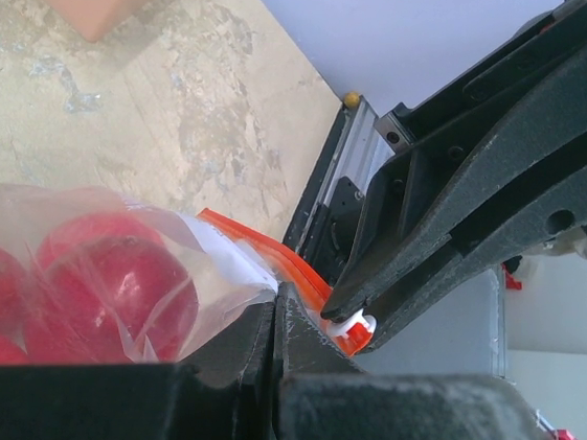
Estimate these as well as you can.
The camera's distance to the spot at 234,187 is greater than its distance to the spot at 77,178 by 12.1 cm.
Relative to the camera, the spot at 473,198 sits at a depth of 13.0 cm.
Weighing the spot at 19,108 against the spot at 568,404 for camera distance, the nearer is the spot at 19,108.
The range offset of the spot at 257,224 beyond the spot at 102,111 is 9.8 cm.
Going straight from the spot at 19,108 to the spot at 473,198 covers 34.1 cm.
